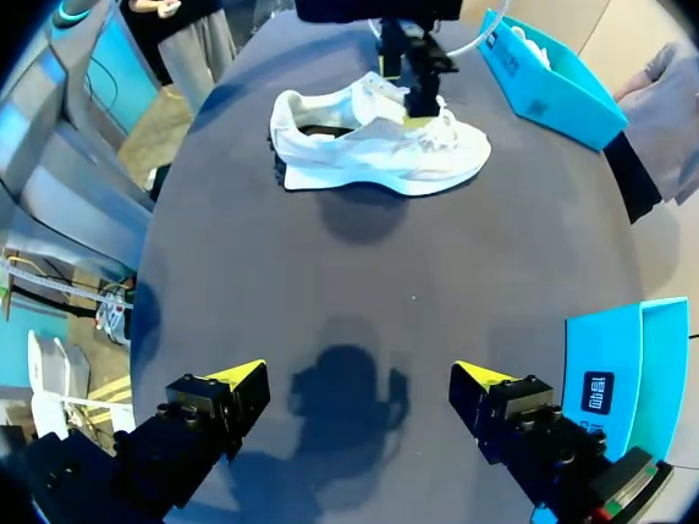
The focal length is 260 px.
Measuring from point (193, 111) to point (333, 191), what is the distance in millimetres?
1429

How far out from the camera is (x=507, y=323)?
0.897ft

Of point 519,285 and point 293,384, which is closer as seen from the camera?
point 293,384

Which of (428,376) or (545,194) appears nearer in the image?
(428,376)

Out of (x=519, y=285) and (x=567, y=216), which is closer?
(x=519, y=285)

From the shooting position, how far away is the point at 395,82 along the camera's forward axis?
1.304 ft

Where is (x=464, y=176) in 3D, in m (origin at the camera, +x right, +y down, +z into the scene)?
(0.150, -0.114, 0.300)

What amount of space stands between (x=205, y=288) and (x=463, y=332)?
32.3cm

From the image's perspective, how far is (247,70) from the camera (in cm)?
43.0

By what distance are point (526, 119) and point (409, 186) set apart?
14.40 inches

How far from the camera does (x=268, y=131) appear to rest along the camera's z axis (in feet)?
1.19

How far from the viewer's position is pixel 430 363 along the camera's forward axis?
10.39 inches

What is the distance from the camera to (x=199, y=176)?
34.2 cm

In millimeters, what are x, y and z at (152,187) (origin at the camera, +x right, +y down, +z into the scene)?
(-858, -331, 838)

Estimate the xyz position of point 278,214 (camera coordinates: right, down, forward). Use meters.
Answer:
(-0.092, -0.062, 0.319)

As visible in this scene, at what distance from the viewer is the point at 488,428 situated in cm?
6.2

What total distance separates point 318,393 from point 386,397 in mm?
76

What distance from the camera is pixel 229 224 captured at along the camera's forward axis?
0.32 metres

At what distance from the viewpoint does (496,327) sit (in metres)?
0.27

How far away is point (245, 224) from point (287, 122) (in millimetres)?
144

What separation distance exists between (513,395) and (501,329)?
0.26 metres
